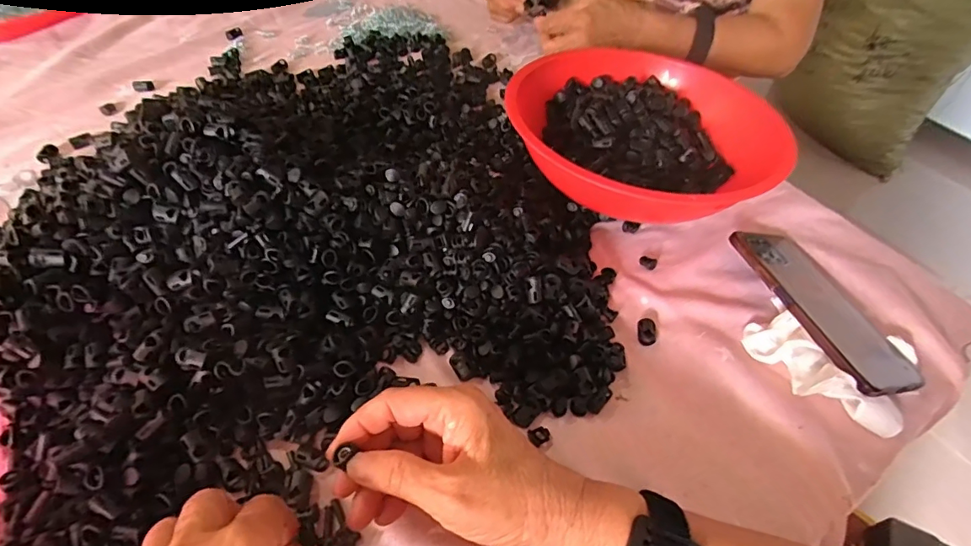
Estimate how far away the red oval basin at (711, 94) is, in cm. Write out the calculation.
Edge pixels: (504, 104), (796, 164)
Actual size parallel to the image plane: about 28.9 cm
Size in pixels = sqrt((796 - 504)^2 + (164 - 104)^2) = 298 px
Focal length: about 500 px
Depth = focal length * actual size / size in pixels = 500 * 28.9 / 298 = 48.5 cm
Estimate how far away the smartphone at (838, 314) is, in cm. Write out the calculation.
Edge pixels: (749, 232), (901, 392)
Actual size parallel to the image plane: about 18.3 cm
Size in pixels = sqrt((901 - 749)^2 + (392 - 232)^2) = 221 px
Depth = focal length * actual size / size in pixels = 500 * 18.3 / 221 = 41.4 cm
